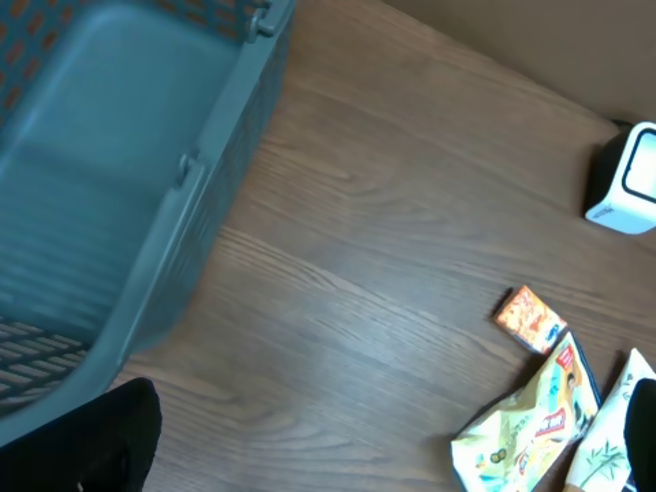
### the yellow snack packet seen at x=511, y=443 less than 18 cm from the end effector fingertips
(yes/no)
no

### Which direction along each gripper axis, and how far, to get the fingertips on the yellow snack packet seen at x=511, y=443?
right by 13.6 cm, down by 32.7 cm and forward by 26.4 cm

